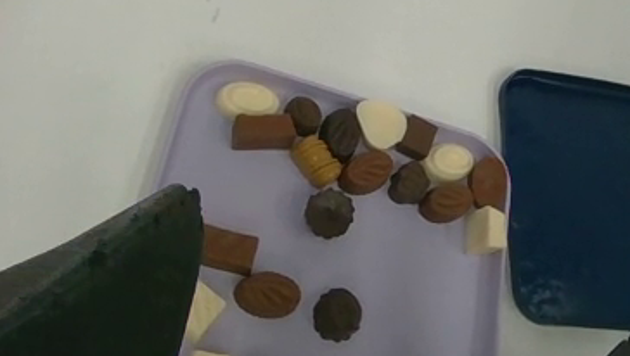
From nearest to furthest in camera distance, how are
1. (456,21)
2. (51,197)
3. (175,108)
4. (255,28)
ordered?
(51,197), (175,108), (255,28), (456,21)

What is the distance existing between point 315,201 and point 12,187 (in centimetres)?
16.0

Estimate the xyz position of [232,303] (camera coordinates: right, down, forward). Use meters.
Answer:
(-0.043, 0.068, 0.432)

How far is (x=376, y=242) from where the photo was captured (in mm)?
468

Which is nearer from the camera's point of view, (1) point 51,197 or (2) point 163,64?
(1) point 51,197

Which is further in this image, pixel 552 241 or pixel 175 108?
pixel 552 241

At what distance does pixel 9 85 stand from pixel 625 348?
1.145ft

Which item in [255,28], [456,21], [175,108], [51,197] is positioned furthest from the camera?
[456,21]

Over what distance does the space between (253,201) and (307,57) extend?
0.348 ft

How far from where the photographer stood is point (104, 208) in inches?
16.98

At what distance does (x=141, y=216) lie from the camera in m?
0.128

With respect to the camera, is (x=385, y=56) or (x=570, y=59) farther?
(x=570, y=59)

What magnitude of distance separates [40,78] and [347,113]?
177 millimetres

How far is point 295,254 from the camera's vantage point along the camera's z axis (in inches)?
17.73

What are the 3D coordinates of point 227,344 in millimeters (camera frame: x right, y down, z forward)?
(-45, 89, 424)

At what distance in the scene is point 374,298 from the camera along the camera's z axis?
17.96 inches

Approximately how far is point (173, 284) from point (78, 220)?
30.4 centimetres

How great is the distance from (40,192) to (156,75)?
9.3cm

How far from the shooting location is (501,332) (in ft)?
1.553

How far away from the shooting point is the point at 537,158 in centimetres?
52.0

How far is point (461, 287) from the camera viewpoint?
18.62 inches

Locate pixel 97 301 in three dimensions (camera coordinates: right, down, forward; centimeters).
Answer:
(-2.9, 1.6, 10.8)

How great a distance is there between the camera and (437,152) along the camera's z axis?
0.483 metres
